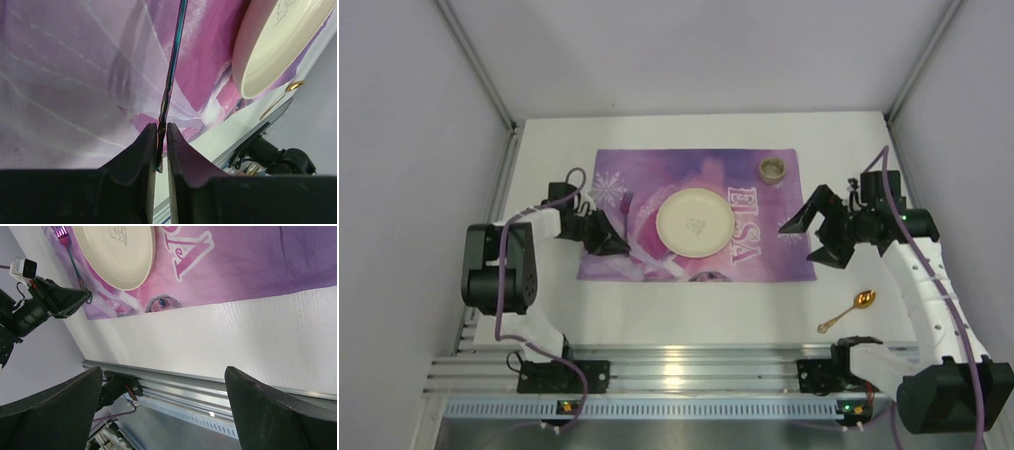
Side offset from my fingertips to the fork near x=175, y=55 (centimetres)?
=> right by 0.7
How far must the jaws travel forward to reach the level of the fork near x=175, y=55 (centimetres)?
=> 1.8
